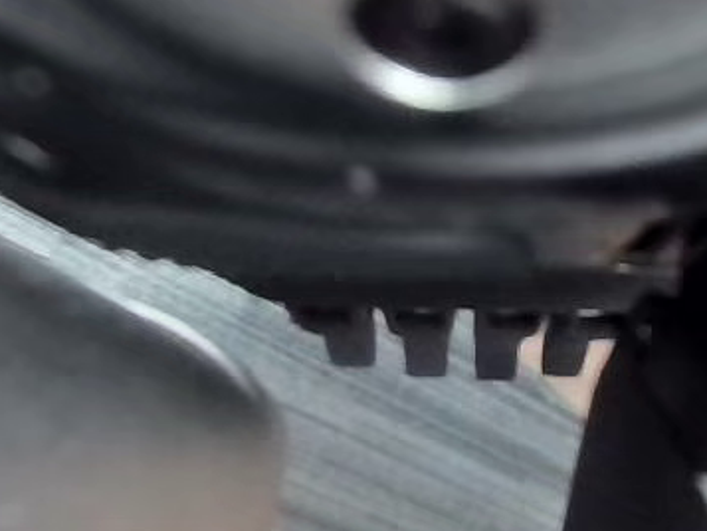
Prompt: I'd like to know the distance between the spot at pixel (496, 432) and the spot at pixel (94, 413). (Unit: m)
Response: about 0.580 metres

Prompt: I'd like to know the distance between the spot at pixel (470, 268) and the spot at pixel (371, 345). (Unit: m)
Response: about 0.077 metres

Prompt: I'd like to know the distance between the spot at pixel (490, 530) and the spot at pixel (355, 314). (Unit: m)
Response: about 0.605 metres

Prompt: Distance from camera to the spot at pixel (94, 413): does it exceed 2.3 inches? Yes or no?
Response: yes

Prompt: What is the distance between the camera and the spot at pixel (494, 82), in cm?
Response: about 4.7 centimetres

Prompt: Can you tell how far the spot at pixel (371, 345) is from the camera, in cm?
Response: about 13.5 centimetres

